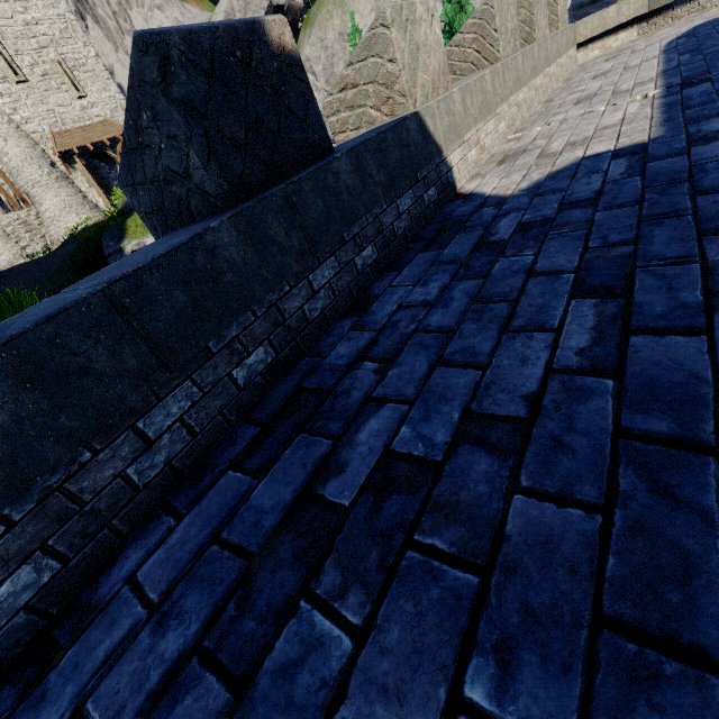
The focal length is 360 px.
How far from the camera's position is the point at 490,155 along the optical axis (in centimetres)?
556

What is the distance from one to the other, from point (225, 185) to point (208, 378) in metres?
1.32

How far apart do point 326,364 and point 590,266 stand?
179cm

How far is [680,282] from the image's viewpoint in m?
1.81

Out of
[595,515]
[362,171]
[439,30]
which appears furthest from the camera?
[439,30]

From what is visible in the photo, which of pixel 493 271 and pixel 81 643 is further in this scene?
pixel 493 271

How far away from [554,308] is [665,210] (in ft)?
4.10

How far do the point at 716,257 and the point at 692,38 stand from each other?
365 inches

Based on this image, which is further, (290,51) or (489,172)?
(489,172)

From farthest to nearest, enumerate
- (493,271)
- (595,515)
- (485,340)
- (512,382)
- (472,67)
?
(472,67), (493,271), (485,340), (512,382), (595,515)

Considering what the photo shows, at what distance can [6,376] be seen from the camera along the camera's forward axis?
4.72 feet

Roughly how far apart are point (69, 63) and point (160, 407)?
124 ft

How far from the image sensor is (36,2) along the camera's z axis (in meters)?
24.3

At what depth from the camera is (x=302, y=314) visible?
268 cm

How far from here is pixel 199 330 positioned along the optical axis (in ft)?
6.74

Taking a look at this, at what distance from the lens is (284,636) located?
3.87 ft

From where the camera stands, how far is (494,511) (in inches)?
49.9

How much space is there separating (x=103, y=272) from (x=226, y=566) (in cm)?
184

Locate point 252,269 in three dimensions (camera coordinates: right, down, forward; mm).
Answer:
(-688, -580, 2307)

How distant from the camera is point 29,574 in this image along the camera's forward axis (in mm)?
1536

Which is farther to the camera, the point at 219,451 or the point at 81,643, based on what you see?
the point at 219,451

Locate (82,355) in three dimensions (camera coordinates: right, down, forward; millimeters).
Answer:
(-1256, -18, 1631)

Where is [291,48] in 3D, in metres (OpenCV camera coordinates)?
(-0.53, -2.42, 2.80)
